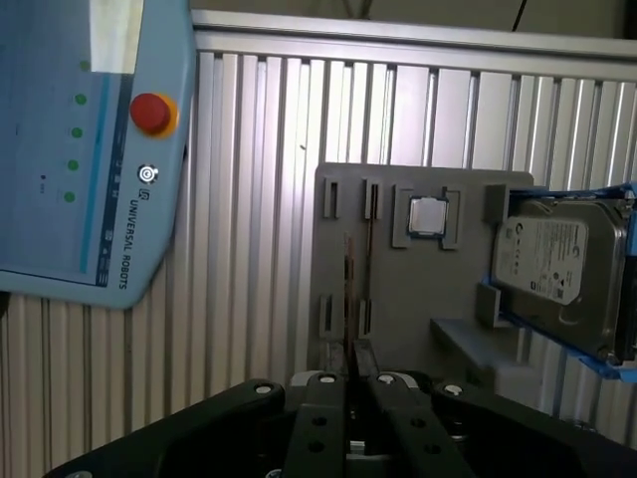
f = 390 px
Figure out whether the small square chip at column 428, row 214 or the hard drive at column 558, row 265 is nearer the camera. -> It's the hard drive.
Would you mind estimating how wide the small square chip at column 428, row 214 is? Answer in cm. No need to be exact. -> It's about 3 cm across.
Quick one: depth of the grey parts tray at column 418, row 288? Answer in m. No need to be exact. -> 0.38 m from the camera.
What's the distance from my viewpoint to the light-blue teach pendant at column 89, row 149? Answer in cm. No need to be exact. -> The depth is 33 cm.
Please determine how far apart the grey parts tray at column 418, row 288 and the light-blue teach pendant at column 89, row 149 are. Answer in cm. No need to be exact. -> Looks like 32 cm.
